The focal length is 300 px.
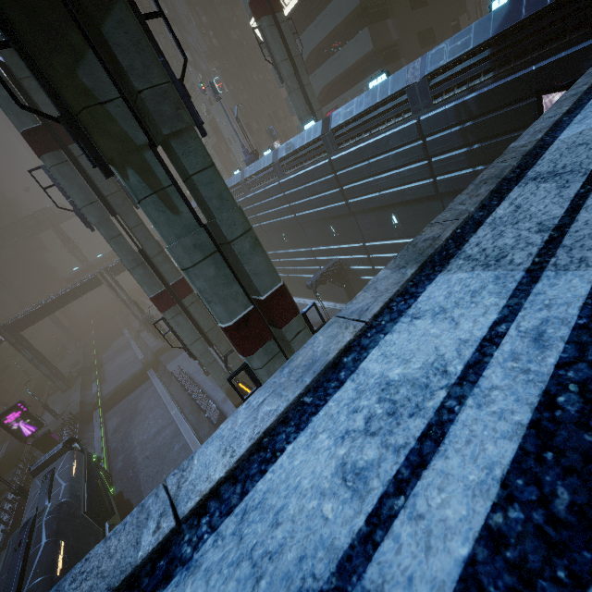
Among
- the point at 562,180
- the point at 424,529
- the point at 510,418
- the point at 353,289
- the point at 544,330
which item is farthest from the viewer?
the point at 353,289

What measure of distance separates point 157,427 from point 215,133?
47.1 metres

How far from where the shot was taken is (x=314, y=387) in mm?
1488

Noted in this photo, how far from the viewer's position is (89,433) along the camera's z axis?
100ft

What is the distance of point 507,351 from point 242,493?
1.18m

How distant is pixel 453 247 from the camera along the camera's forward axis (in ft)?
6.68

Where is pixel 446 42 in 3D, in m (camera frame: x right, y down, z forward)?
(6.06, -10.24, 11.94)

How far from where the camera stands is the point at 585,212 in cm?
164

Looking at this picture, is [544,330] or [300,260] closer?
[544,330]

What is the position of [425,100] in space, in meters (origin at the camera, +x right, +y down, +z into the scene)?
(5.73, -8.69, 13.15)

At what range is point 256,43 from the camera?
48094mm

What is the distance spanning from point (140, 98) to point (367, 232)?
16.0 m

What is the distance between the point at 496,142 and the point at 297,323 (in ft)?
36.1

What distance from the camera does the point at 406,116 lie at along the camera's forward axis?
1409cm

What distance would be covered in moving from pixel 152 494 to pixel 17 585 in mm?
16109

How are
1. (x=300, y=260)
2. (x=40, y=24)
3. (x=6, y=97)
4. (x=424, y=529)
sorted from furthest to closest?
(x=300, y=260)
(x=6, y=97)
(x=40, y=24)
(x=424, y=529)

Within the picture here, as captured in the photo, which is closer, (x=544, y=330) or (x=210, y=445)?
(x=544, y=330)

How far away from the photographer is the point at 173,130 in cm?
664

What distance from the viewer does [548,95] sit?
10094mm

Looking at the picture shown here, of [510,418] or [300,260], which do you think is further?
[300,260]

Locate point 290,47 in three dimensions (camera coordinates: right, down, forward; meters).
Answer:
(-0.35, -17.00, 20.27)

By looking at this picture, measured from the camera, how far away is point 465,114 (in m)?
12.0

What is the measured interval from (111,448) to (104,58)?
1208 inches
